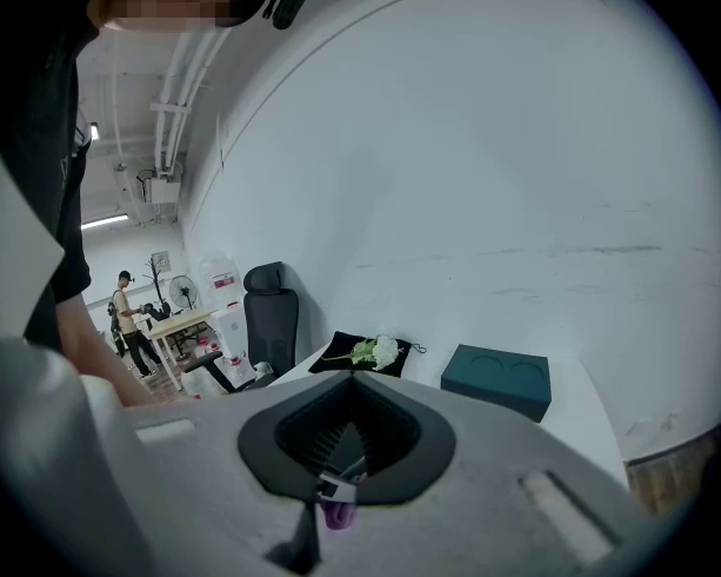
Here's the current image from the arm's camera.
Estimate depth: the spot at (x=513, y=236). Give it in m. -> In this image, the depth of the spot at (x=513, y=236) is roughly 0.372 meters.
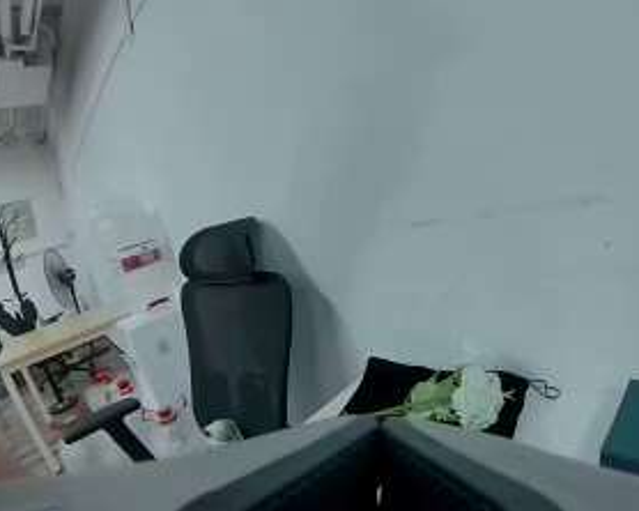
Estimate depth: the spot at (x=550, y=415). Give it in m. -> In this image, the depth of the spot at (x=550, y=415) is roughly 0.431 meters.
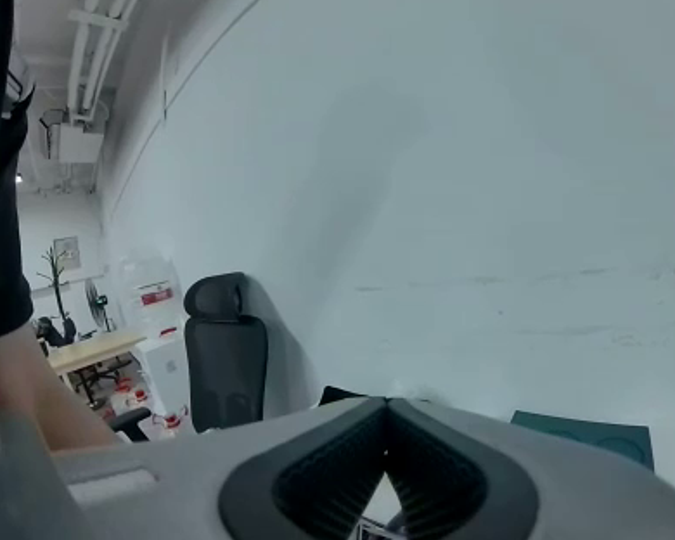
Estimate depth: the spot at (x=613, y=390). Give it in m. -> In this image, the depth of the spot at (x=613, y=390) is roughly 0.292 meters.
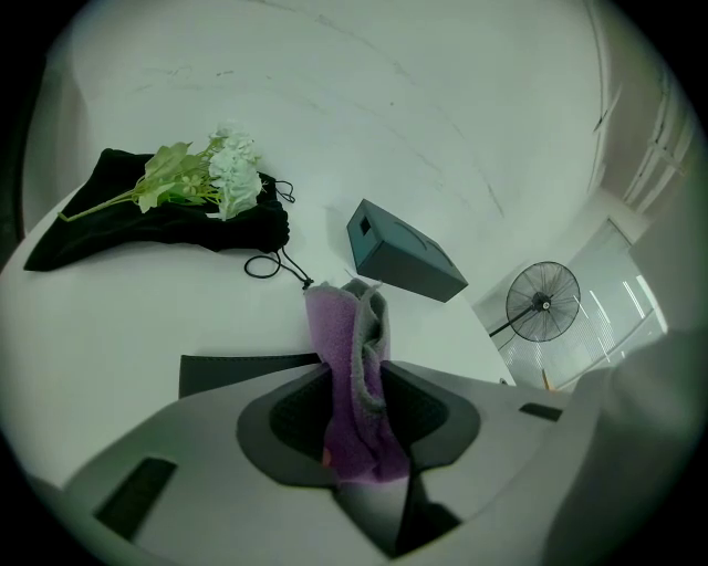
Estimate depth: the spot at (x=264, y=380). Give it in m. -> In this image, the depth of the spot at (x=264, y=380) is roughly 0.066 meters.
